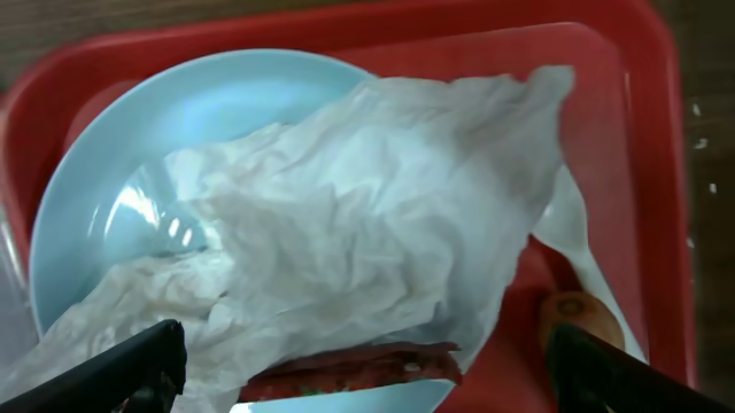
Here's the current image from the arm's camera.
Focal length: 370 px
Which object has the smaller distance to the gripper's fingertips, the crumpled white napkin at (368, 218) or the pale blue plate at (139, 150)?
crumpled white napkin

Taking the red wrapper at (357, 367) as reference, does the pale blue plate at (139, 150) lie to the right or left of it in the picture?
left

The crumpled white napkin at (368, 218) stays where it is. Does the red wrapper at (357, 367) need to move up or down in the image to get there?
up

